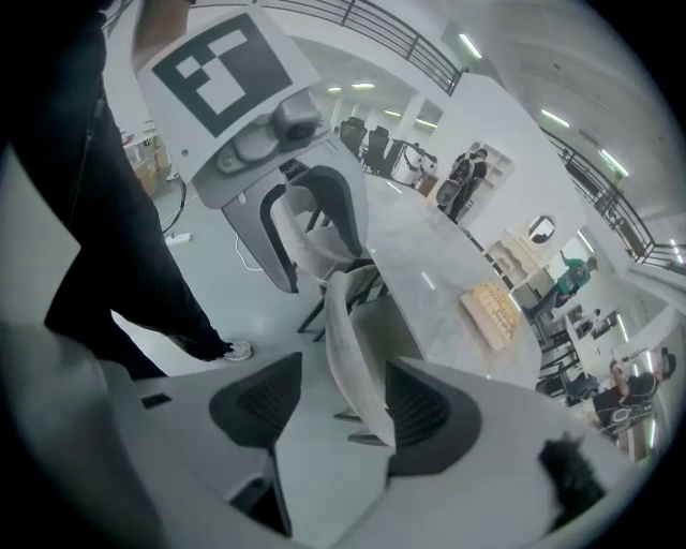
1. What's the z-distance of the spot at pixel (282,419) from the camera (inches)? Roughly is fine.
3 in
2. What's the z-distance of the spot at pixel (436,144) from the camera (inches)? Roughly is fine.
114 in
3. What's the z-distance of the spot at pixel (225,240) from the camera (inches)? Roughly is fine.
45 in
